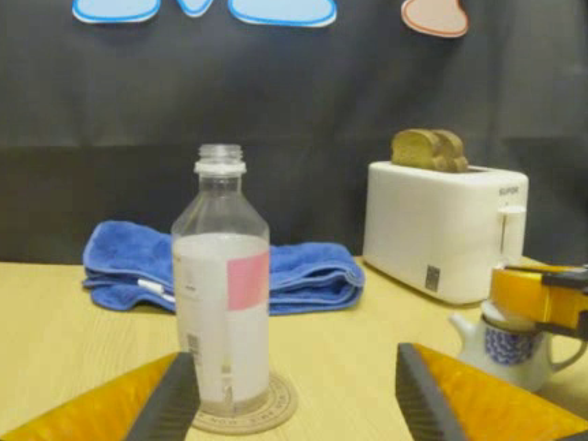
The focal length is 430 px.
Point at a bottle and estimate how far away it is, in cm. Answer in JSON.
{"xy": [220, 250], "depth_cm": 24.3}
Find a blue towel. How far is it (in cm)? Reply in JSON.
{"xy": [130, 275], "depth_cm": 44.8}
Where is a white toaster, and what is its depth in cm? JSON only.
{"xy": [445, 220], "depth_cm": 46.2}
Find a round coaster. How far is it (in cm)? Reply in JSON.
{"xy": [269, 414], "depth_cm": 25.2}
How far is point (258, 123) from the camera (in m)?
0.593
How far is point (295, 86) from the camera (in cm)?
60.5
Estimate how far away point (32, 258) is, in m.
0.539
